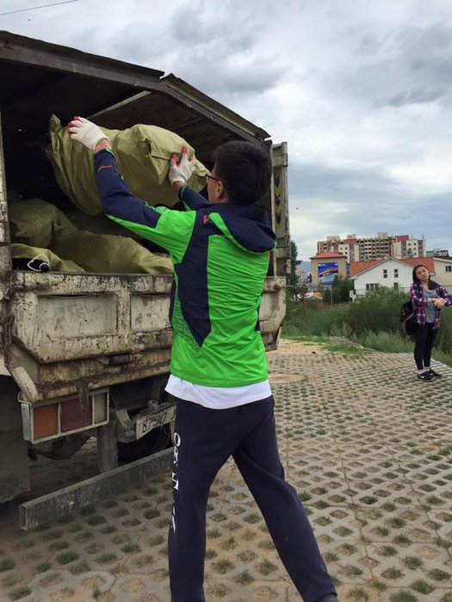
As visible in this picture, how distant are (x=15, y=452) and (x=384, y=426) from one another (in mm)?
3675

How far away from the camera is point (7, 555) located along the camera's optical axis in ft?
9.06

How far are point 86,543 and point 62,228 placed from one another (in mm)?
1838

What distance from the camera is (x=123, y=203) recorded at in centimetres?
191

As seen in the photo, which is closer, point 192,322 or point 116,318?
point 192,322

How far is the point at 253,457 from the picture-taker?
2047mm

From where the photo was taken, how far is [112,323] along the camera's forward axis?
2.68 m

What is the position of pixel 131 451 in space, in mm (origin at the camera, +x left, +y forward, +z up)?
(676, 3715, -1072)

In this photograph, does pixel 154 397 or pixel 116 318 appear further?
pixel 154 397

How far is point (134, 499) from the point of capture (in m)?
3.48

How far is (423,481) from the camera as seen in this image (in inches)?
146

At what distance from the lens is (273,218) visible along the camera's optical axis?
14.4ft

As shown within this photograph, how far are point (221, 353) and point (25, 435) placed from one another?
1.12 m

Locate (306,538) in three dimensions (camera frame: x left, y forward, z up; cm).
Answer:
(-30, 196, -90)

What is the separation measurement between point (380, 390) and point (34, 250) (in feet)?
18.4

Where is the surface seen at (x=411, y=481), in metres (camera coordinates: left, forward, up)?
(-1.33, 3.72, -1.29)

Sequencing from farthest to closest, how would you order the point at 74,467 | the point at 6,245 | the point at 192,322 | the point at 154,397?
1. the point at 74,467
2. the point at 154,397
3. the point at 6,245
4. the point at 192,322

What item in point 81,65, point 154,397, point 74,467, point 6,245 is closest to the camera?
point 6,245

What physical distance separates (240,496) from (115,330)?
1.54 m

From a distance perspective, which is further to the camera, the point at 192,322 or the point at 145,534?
the point at 145,534

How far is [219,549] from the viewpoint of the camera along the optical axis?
2.77m

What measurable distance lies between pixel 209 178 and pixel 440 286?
6161mm

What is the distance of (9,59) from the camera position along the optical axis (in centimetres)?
247
